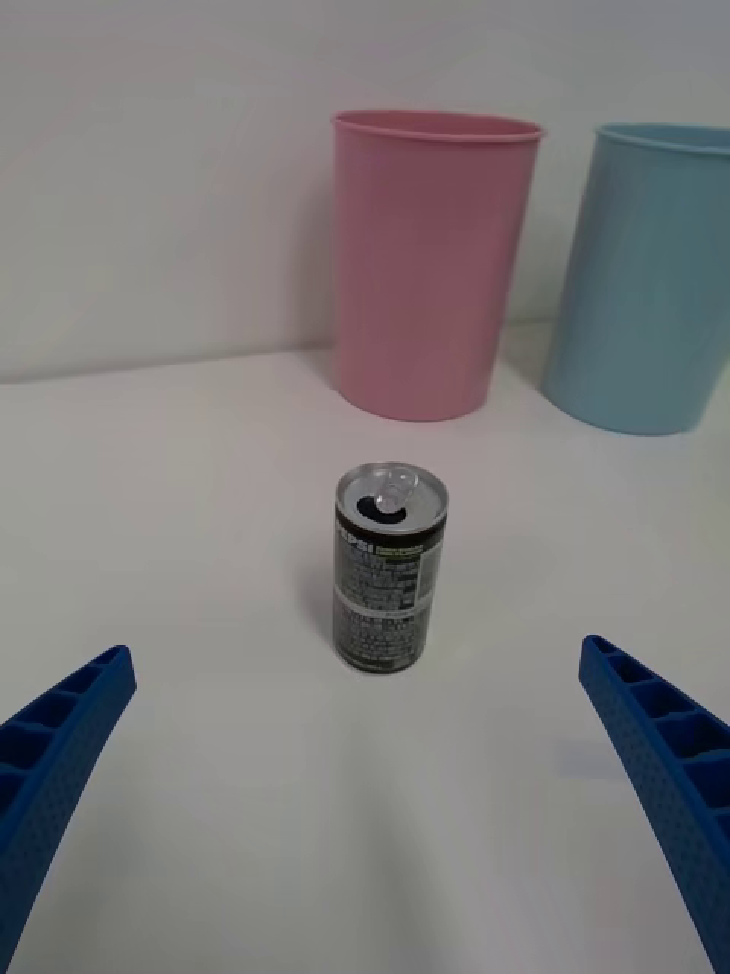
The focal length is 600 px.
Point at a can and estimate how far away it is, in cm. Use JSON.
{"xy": [391, 572], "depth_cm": 27.0}
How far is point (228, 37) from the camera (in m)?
0.466
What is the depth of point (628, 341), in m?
0.486
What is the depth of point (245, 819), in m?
0.255
